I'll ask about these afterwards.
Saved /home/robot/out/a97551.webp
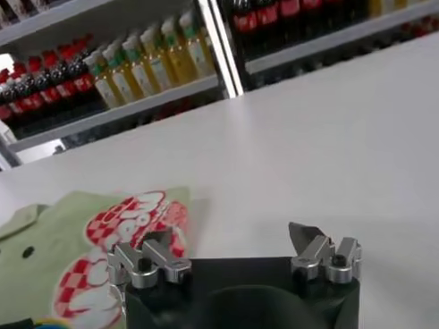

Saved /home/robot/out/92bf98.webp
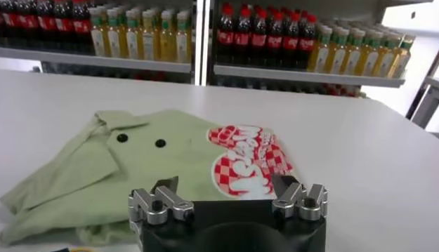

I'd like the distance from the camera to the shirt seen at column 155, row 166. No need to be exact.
about 264 millimeters
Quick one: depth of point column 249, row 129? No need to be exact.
about 357 millimeters
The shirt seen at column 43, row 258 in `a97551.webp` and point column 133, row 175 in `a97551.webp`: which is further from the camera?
point column 133, row 175 in `a97551.webp`
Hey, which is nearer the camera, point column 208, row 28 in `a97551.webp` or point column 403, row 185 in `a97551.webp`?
point column 403, row 185 in `a97551.webp`
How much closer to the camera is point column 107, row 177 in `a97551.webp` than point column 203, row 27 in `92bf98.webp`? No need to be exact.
378 millimeters
